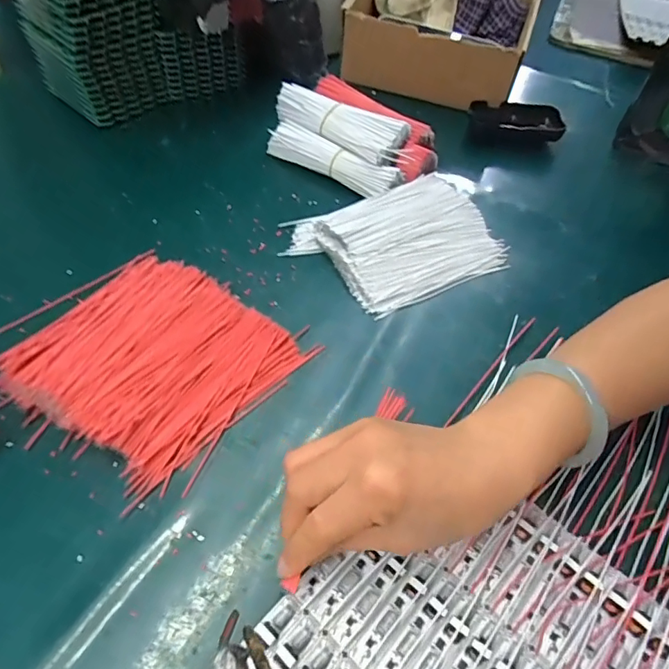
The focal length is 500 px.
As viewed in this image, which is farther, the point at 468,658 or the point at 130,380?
the point at 130,380

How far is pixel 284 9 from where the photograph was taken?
58.4 cm

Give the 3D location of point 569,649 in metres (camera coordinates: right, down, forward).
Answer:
(0.132, 0.177, 0.280)

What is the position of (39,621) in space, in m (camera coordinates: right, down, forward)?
(-0.160, 0.156, 0.272)

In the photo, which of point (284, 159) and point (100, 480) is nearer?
point (100, 480)

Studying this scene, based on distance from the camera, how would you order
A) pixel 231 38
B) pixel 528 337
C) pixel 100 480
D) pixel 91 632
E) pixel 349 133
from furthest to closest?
pixel 231 38, pixel 349 133, pixel 528 337, pixel 100 480, pixel 91 632

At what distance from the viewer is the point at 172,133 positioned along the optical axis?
23.23 inches

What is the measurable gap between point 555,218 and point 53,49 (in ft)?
1.805

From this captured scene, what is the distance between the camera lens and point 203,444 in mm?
343

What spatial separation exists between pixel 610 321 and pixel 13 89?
71.5cm

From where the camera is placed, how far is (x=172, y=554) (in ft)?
0.982

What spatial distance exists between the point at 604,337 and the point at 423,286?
0.155 meters

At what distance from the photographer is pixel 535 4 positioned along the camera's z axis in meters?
0.655

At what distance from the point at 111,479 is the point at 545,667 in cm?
28.0

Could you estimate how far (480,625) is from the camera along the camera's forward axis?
28.6 cm

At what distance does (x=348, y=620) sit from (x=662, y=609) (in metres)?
0.186

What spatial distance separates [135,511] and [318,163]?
1.249 feet

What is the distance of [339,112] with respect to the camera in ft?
1.777

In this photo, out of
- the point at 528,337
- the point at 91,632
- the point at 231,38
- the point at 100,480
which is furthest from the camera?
the point at 231,38

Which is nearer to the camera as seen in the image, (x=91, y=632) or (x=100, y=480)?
(x=91, y=632)

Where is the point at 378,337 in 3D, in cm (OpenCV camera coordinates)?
(3.6, 0.3, 41.1)

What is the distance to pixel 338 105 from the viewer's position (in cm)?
54.5

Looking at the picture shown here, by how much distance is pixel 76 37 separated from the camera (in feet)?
1.627
